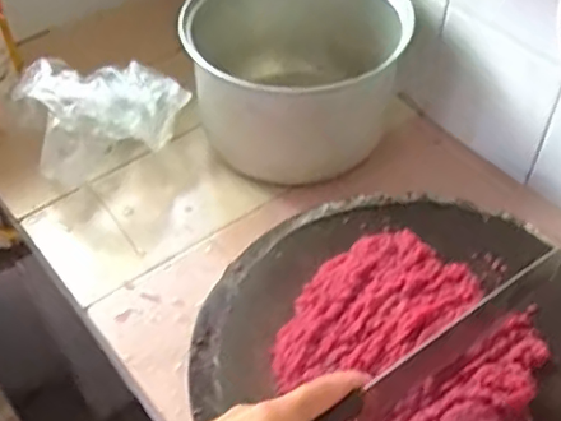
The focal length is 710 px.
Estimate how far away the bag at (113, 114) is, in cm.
78.6
